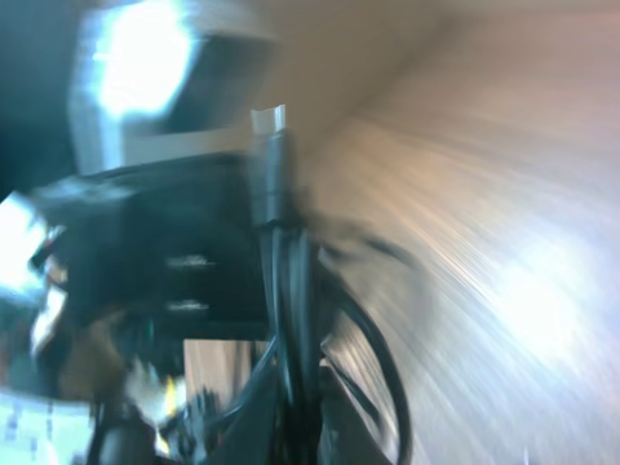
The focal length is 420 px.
Pixel (463, 113) — depth?
A: 0.918 m
B: 0.612 m
=> B: 0.612 m
What is the distance between the camera and pixel (416, 92)?
A: 0.740 m
B: 0.353 m
C: 1.551 m
=> A: 0.740 m
Of the two, pixel (442, 72) and pixel (415, 331), which one is farther back?
A: pixel (415, 331)
B: pixel (442, 72)
=> B: pixel (442, 72)
Tell me the distance between the camera and pixel (428, 344).
A: 0.410 m
B: 0.596 m
=> A: 0.410 m
